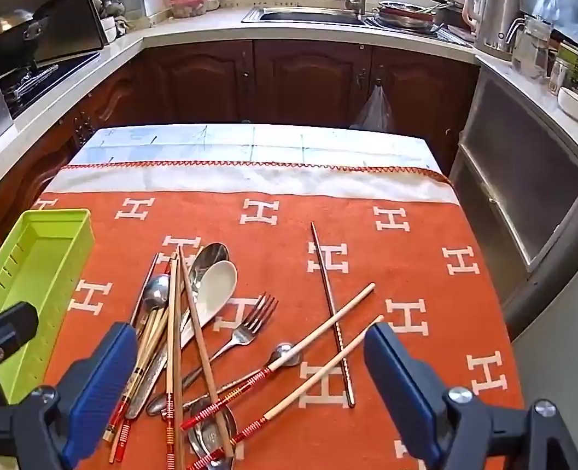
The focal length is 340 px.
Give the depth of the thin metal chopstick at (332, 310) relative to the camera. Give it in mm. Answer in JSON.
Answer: {"result_mm": 331}
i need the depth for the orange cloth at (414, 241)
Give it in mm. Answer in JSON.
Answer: {"result_mm": 406}
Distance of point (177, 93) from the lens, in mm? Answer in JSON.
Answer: {"result_mm": 995}
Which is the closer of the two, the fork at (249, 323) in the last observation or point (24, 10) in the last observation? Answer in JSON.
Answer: {"result": "fork at (249, 323) in the last observation"}
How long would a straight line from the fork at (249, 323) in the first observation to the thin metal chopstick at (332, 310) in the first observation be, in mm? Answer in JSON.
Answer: {"result_mm": 84}
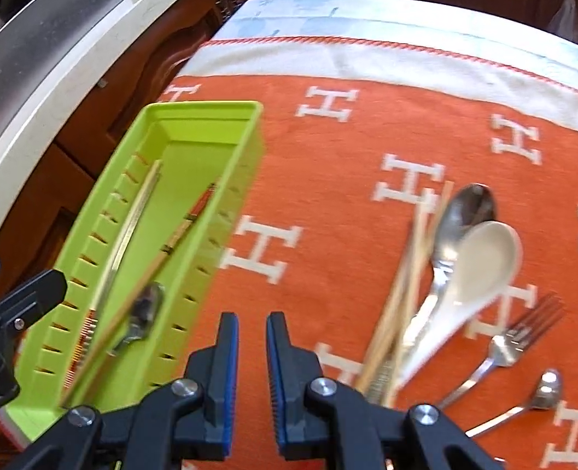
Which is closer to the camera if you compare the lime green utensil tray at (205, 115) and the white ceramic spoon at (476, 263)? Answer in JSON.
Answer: {"result": "white ceramic spoon"}
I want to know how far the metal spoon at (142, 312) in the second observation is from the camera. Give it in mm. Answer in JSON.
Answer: {"result_mm": 212}
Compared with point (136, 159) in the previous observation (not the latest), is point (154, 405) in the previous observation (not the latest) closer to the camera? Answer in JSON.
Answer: {"result": true}
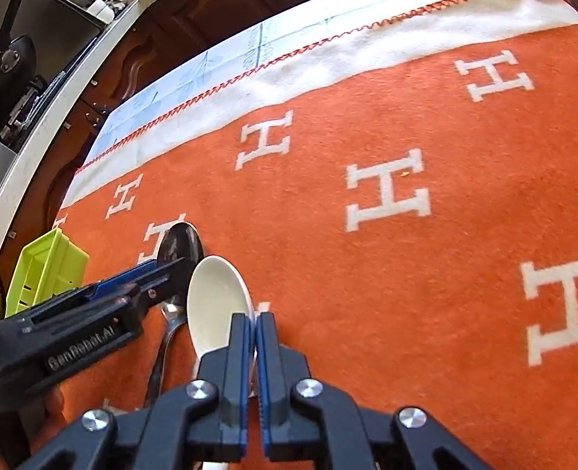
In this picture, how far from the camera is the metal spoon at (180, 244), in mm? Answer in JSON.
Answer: {"result_mm": 202}
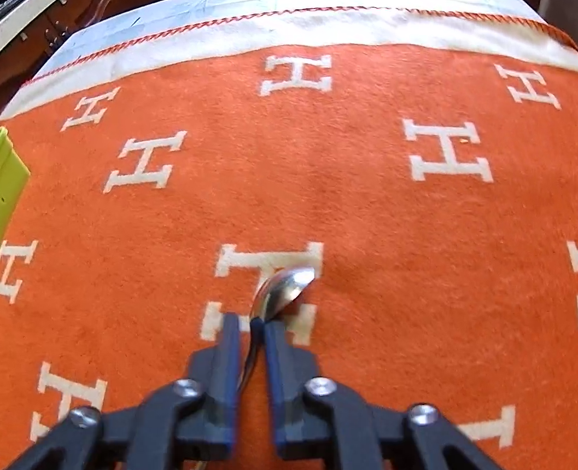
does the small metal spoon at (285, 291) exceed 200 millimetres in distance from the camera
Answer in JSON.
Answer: {"result": false}
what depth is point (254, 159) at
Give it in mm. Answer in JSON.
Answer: {"result_mm": 173}
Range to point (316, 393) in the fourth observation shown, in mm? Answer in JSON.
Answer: {"result_mm": 75}
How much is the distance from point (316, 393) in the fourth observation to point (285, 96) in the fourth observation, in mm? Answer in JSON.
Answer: {"result_mm": 173}
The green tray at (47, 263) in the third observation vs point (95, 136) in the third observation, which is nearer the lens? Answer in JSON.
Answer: {"result": "green tray at (47, 263) in the third observation"}
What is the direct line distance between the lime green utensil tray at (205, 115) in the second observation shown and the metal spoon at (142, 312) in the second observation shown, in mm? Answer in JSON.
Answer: {"result_mm": 167}
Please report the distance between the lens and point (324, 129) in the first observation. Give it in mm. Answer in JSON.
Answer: {"result_mm": 601}
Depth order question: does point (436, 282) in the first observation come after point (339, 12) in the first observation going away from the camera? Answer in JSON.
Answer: {"result": false}
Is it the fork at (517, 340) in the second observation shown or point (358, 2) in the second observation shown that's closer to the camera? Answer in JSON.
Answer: {"result": "fork at (517, 340) in the second observation shown"}
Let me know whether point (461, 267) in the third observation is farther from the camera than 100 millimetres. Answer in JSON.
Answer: {"result": true}
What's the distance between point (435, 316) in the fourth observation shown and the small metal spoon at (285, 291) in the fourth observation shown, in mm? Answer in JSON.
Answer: {"result_mm": 62}
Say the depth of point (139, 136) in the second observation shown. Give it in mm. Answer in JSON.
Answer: {"result_mm": 268}
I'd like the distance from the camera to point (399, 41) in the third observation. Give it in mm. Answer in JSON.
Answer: {"result_mm": 225}
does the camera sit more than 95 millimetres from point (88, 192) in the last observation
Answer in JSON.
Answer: {"result": true}
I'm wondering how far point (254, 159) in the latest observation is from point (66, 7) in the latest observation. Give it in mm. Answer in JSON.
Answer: {"result_mm": 603}
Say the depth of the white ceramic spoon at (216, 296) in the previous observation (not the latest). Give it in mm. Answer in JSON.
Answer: {"result_mm": 160}
